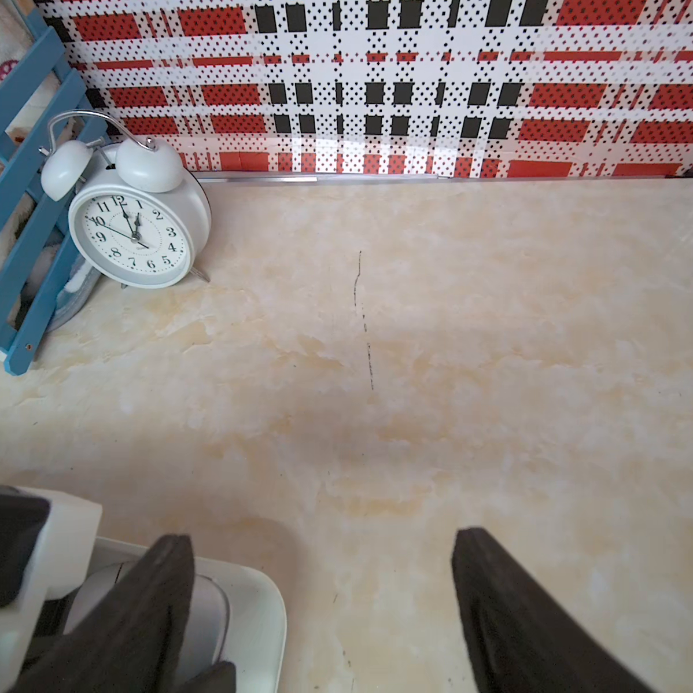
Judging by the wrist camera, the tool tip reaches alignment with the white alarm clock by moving up.
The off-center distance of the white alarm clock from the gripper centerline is fifteen centimetres left.
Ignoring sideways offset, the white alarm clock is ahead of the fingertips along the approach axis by twenty-eight centimetres.
